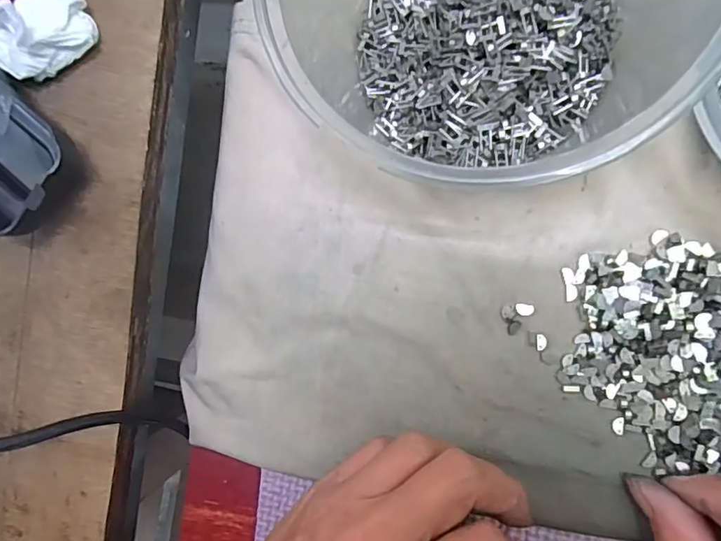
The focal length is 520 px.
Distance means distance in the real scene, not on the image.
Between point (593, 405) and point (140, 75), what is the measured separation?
0.746 ft

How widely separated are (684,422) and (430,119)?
14.9cm

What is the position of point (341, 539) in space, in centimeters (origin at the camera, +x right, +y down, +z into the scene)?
(-0.7, 9.0, 17.1)

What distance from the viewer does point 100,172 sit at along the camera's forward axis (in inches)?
8.65

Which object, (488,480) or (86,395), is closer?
(488,480)

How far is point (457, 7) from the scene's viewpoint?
212mm

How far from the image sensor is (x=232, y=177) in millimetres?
247

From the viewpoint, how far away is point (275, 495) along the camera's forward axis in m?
0.233

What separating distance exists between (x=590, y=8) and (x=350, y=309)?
14.7 cm

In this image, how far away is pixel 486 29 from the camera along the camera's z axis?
20.5 cm

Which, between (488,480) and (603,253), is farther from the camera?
(603,253)

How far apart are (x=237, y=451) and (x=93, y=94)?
0.171 meters

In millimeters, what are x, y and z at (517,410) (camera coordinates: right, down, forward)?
(63, 57, 214)

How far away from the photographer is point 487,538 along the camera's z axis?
0.556ft

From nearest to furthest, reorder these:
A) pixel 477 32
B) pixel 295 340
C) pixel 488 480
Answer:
pixel 488 480
pixel 477 32
pixel 295 340

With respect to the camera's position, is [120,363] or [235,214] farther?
[235,214]

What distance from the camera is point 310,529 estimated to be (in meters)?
0.181

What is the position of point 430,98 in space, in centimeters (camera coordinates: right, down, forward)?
(2.7, -6.8, 21.4)

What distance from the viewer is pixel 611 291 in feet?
0.671

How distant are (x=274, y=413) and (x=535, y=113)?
165 millimetres

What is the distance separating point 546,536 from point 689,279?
4.51 inches

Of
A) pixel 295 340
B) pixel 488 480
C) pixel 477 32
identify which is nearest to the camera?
pixel 488 480

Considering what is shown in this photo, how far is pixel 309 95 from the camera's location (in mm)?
160
